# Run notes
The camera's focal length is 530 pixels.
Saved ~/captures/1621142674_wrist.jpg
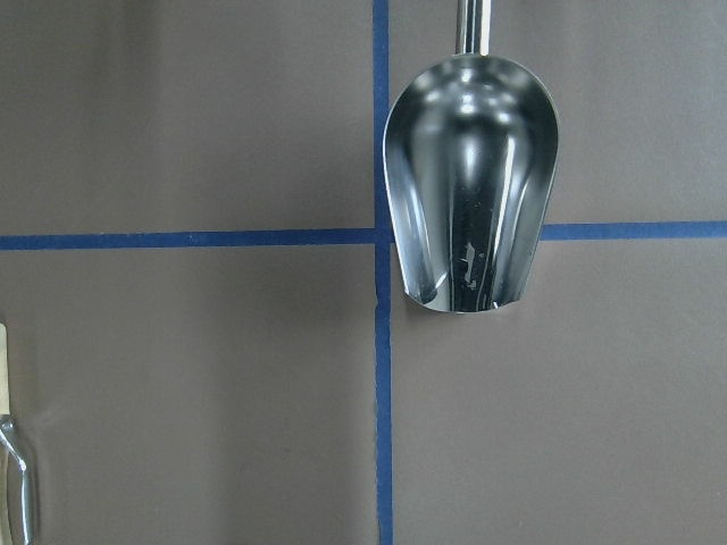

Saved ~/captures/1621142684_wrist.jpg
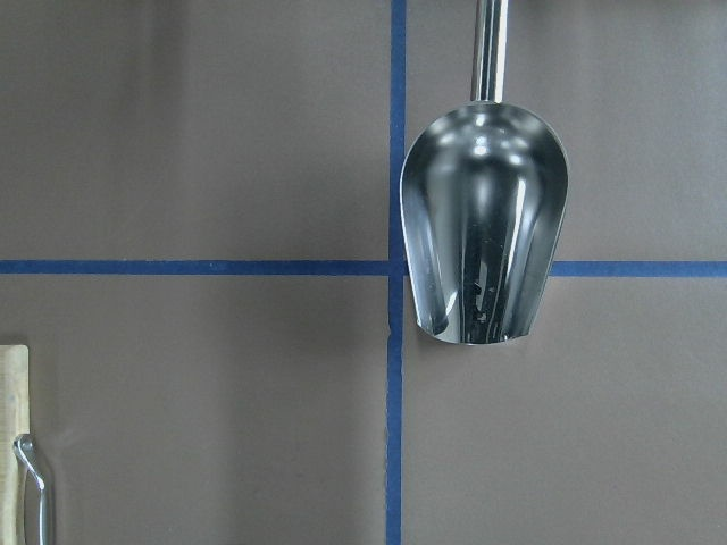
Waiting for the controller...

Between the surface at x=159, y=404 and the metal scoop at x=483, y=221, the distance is 9.8 in.
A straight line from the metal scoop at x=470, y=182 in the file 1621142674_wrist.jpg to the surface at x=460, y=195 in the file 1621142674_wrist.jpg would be 0.4 in long.
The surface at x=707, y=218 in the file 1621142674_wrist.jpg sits 12.7 in from the camera.
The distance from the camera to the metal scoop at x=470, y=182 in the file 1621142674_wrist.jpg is 11.8 in.
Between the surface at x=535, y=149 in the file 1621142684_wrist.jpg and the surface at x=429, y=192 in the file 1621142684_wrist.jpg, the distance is 2.5 in.
